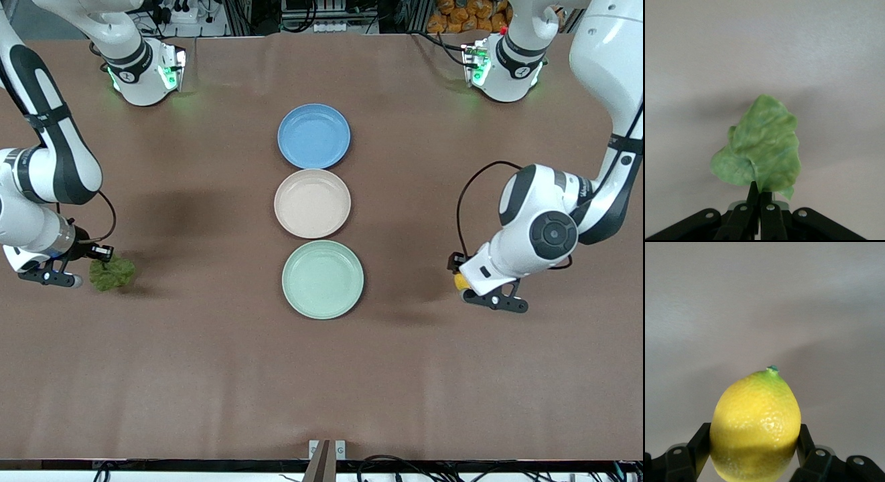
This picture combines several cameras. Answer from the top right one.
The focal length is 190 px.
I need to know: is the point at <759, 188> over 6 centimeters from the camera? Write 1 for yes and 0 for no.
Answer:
1
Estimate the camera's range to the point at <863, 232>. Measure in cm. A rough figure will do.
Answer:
Roughly 24 centimeters from the viewpoint.
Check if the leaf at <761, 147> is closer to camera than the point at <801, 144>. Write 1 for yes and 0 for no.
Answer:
1
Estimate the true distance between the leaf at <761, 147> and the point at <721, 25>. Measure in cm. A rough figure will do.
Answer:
It's about 13 centimeters.
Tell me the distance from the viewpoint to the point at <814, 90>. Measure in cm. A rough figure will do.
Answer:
I'd say 20 centimeters.
